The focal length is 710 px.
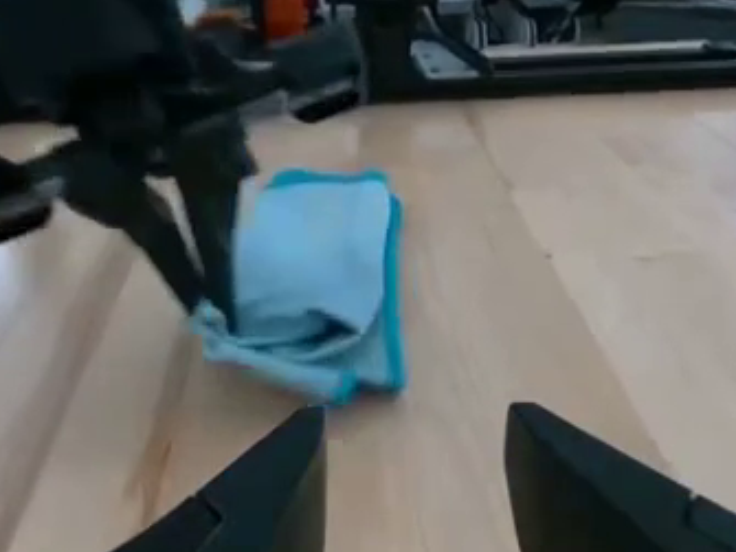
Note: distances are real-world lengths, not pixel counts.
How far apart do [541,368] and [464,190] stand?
0.201 meters

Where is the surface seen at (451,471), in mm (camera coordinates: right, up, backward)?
(31, -73, -263)

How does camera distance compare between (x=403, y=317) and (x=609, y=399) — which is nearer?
(x=609, y=399)

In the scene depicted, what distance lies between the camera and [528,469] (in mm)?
95

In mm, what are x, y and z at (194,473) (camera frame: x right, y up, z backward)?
(-66, -75, -264)

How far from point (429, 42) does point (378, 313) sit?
0.428 meters

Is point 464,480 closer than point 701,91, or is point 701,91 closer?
point 464,480

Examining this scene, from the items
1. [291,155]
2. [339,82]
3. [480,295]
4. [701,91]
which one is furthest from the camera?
[701,91]

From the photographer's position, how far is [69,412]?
295 mm

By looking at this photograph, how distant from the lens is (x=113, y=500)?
0.252m

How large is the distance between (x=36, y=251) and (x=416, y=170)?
10.27 inches

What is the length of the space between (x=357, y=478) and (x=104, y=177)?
0.494 feet

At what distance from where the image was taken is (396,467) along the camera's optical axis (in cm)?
26.5

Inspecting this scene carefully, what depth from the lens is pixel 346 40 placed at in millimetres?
276

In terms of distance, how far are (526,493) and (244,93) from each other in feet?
0.734

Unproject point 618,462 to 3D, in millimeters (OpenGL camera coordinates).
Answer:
(29, -22, -84)

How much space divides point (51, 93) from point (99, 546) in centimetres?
15.8

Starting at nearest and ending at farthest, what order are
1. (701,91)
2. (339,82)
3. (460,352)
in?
1. (339,82)
2. (460,352)
3. (701,91)

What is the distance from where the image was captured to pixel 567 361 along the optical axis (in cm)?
31.9

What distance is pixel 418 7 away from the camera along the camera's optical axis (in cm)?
64.9

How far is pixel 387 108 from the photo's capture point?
2.147 feet

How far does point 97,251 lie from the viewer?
16.60 inches

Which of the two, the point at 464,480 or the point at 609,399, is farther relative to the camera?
the point at 609,399
